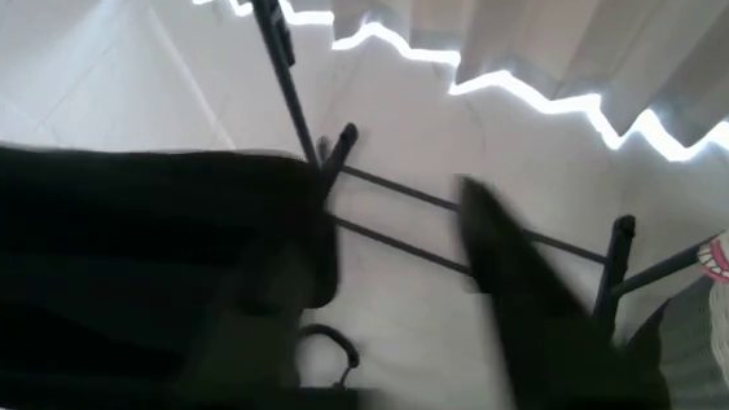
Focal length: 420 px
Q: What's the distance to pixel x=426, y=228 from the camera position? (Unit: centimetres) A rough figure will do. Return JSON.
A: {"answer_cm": 106}
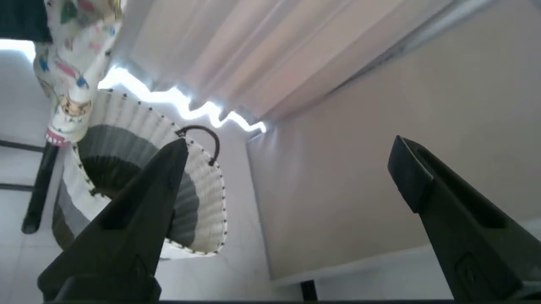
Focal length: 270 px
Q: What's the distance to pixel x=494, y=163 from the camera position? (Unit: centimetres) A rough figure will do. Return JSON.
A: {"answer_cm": 91}
